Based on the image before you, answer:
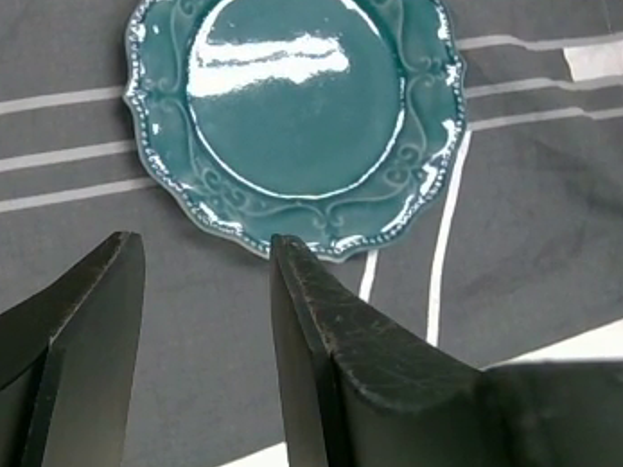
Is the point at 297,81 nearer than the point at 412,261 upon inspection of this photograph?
Yes

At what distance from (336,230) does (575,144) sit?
18.0 centimetres

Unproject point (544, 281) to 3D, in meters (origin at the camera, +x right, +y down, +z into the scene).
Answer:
(0.146, 0.029, 0.467)

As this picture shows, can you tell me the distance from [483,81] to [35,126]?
275 mm

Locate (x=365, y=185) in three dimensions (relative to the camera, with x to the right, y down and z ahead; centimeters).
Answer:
(3.1, -2.8, 41.6)

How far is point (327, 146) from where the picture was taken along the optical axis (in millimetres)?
411

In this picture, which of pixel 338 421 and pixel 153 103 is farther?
pixel 153 103

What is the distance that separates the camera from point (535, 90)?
1.520 ft

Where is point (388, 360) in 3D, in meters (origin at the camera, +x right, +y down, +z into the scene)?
(0.009, 0.014, 0.083)

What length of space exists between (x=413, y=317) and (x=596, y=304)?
0.133 meters

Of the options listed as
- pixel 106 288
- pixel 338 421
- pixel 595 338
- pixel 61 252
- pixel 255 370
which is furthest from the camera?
pixel 595 338

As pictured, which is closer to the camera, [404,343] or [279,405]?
[404,343]

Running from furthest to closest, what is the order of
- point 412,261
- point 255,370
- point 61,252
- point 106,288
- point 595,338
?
point 595,338
point 412,261
point 255,370
point 61,252
point 106,288

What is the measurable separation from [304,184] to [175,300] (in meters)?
0.098

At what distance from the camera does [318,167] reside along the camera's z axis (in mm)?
408

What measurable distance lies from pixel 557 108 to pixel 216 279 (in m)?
0.249

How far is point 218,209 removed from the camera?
0.377m

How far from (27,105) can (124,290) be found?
0.266 m

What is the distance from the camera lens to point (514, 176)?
46.0 centimetres

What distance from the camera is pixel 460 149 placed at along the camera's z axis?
0.447 meters

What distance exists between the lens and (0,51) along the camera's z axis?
0.347m

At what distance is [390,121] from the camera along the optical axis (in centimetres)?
42.4

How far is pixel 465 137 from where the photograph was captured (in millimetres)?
449
